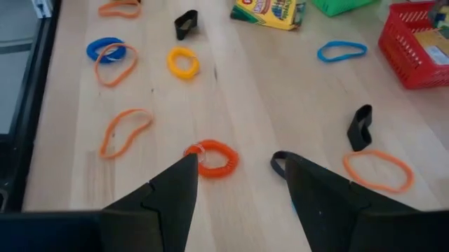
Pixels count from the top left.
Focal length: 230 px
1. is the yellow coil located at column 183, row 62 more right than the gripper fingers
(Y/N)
N
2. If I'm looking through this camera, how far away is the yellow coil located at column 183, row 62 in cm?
32.7 cm
